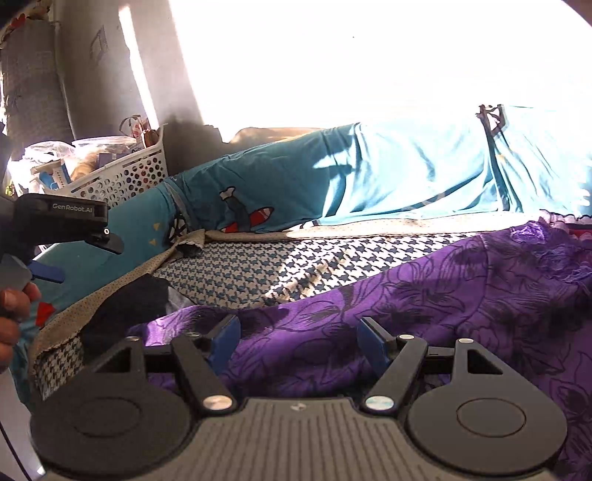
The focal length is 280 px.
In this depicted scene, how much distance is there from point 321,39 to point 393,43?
5.58 inches

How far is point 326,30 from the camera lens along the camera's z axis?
15.85 inches

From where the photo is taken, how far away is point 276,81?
0.510m

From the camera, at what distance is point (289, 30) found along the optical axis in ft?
1.408

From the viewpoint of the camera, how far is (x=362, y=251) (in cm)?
39.0

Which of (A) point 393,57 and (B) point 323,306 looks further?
(A) point 393,57

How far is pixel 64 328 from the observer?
1.274ft

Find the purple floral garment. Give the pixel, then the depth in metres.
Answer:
(425, 296), 0.257 metres

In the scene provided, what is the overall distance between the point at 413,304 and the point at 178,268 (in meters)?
0.440

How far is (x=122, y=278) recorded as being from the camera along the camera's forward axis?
51.6 cm

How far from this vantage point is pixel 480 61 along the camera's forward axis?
12.08 inches

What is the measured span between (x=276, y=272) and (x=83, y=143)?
58.5 centimetres

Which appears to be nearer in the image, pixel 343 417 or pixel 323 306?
pixel 343 417

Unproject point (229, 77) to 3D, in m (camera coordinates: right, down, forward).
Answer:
(-0.160, -0.429, 0.549)

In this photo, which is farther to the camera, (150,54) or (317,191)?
(150,54)

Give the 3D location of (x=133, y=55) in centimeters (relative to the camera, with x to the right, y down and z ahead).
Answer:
(-54.9, -67.9, 61.9)

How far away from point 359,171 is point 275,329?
0.291 m

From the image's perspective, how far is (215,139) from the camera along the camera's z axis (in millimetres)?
663
